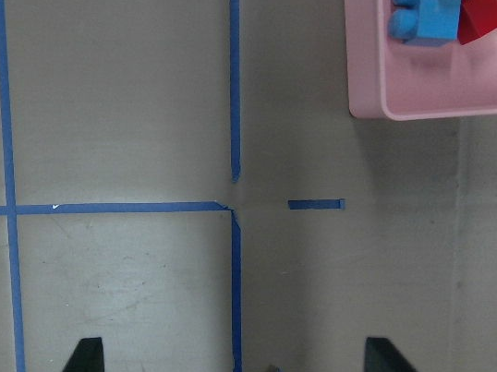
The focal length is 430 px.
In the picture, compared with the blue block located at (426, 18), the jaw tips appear lower.
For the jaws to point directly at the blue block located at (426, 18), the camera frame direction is up.
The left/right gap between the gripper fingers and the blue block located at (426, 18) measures 198 mm right.
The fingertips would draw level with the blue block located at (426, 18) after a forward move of 273 mm.
